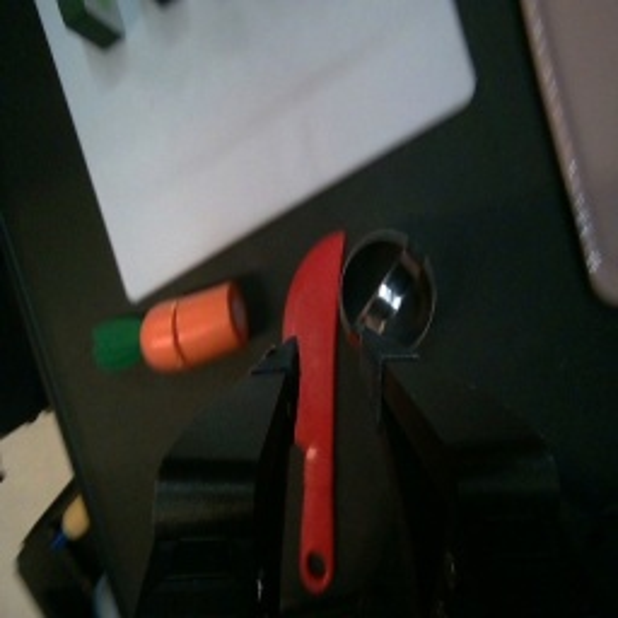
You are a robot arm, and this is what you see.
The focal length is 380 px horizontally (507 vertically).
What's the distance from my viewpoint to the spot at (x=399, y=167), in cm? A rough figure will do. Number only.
24

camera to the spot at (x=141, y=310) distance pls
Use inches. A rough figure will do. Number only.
12

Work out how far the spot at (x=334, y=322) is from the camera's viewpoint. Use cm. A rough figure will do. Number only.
26

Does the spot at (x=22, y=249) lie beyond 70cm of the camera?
No.

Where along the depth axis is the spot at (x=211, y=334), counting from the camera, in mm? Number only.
251

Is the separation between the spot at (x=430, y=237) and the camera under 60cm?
Yes.

